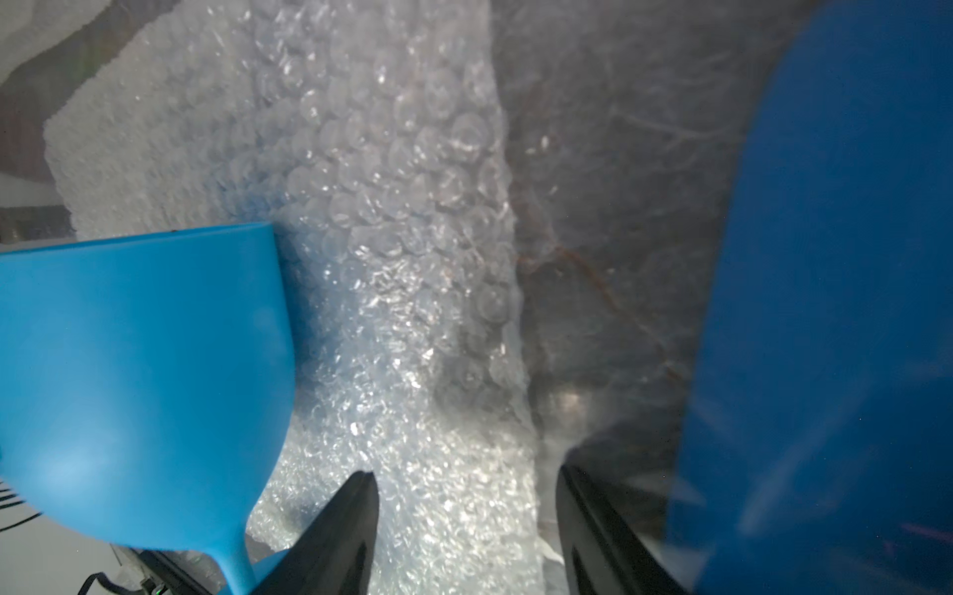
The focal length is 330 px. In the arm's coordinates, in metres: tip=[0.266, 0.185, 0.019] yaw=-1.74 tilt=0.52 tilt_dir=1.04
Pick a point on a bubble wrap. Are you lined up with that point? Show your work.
Bubble wrap: at (312, 116)
Spot straight below the gripper: (489, 453)
Error right in the image ~ -0.061 m
Error up in the image ~ 0.096 m
Image right, in the arm's axes = (cos(yaw), sin(yaw)) = (cos(-1.74), sin(-1.74)) = (-0.168, -0.986)
Image up, in the arm's axes = (-sin(yaw), cos(yaw)) = (0.986, -0.168)
Move = error right * image right + error up * image up = -0.061 * (-0.168, -0.986) + 0.096 * (0.986, -0.168) = (0.105, 0.044) m
Target = tip + move = (0.266, 0.185) + (0.105, 0.044) = (0.371, 0.229) m
Distance to move = sqrt(0.105**2 + 0.044**2) = 0.114 m
Lined up (within 0.02 m)? 0.114 >= 0.02, so no
